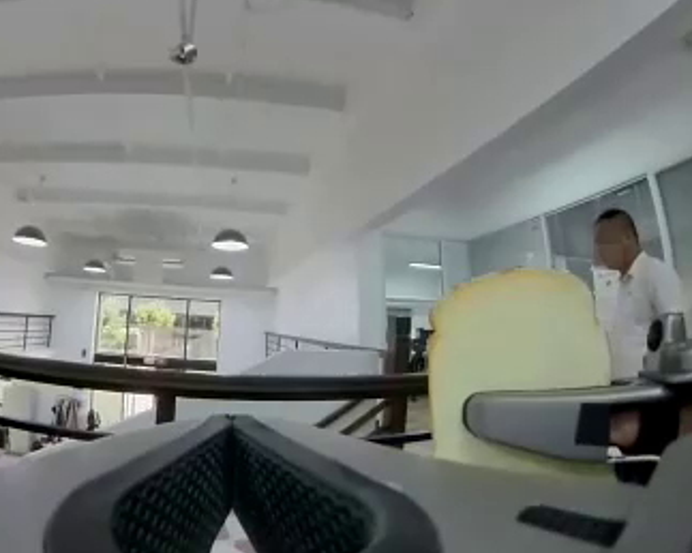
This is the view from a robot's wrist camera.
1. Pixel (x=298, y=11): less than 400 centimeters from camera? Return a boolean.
true
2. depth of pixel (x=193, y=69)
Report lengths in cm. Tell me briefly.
Looking through the camera, pixel (x=193, y=69) is about 266.1 centimeters away.
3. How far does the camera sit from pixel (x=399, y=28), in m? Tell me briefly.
Seen from the camera, pixel (x=399, y=28) lies at a depth of 2.504 meters.
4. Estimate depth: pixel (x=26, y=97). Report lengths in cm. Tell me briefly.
Looking through the camera, pixel (x=26, y=97) is about 204.7 centimeters away.
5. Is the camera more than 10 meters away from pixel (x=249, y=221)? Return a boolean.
false
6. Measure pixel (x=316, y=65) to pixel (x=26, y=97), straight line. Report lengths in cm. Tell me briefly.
Taking depth into account, pixel (x=316, y=65) and pixel (x=26, y=97) are 320.2 centimeters apart.
